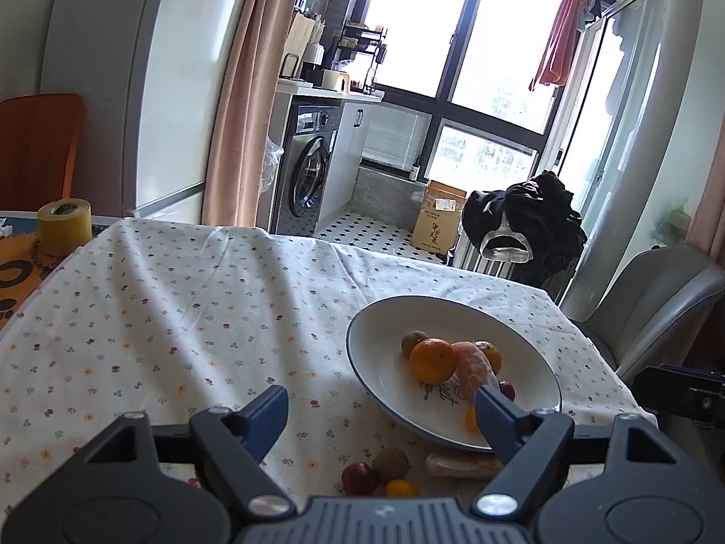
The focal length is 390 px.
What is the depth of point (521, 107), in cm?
245.0
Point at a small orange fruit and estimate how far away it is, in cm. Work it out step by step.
Pixel: (432, 362)
Endpoints: (409, 359), (456, 363)
Size in the image = sqrt((456 - 409)^2 + (363 - 359)^2) = 47 px
True size: about 4.3 cm
Distance = focal length * true size / size in the image = 390 * 4.3 / 47 = 35.7 cm
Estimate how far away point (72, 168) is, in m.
0.71
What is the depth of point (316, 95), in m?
1.61
